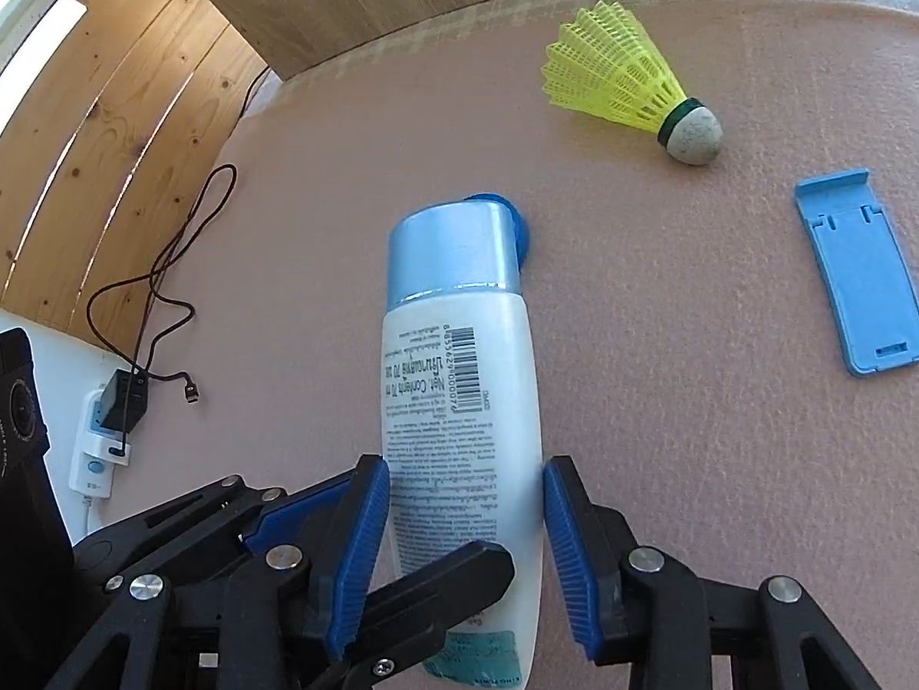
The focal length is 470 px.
> in the frame, does the light blue cap at [459, 244] sit left or right of the yellow shuttlecock?
left
> Is the light blue cap at [459, 244] narrow enough for a 0.6 inches grip?
no
> If the light blue cap at [459, 244] is your reference, is the yellow shuttlecock up or down in this image?
up
